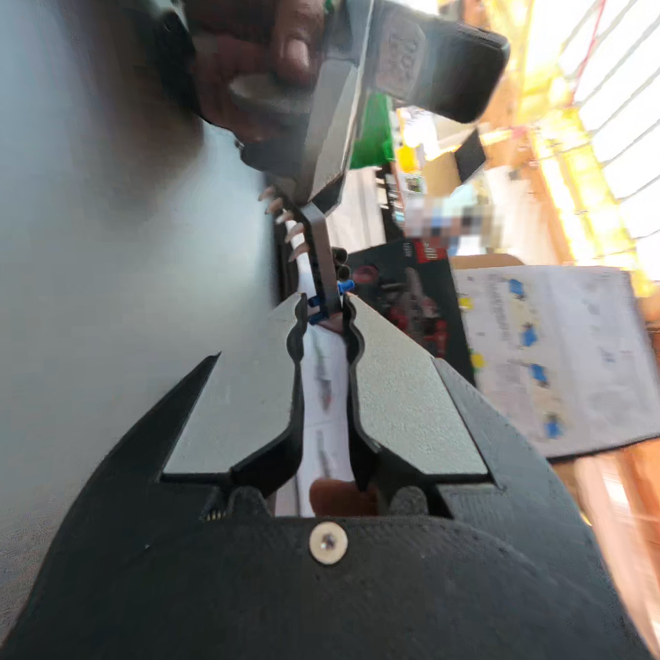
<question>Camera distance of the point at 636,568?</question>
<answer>About 426.0 centimeters.</answer>
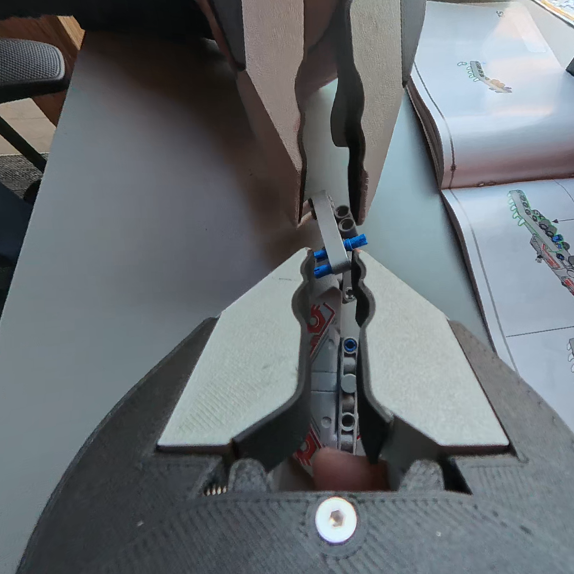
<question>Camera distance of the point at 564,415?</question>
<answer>About 14.6 centimeters.</answer>
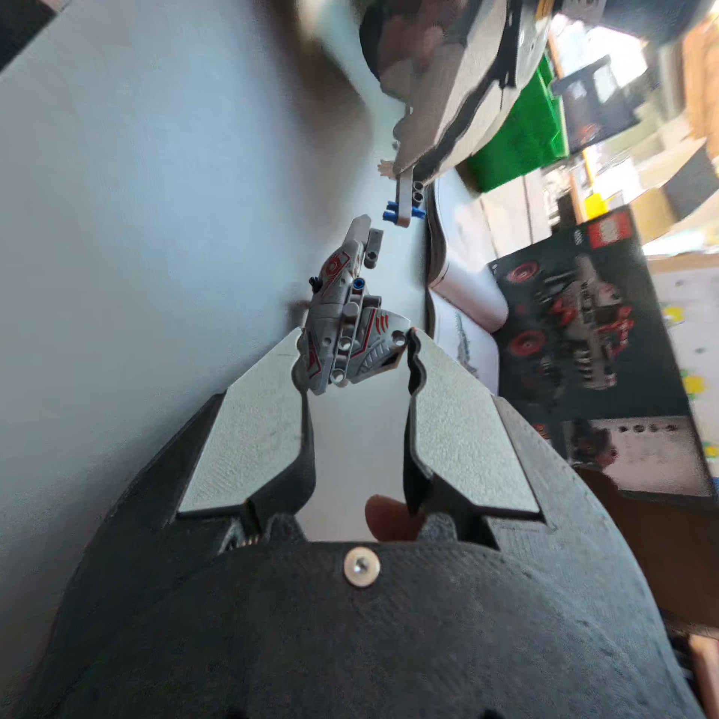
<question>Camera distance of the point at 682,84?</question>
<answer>About 463.2 centimeters.</answer>
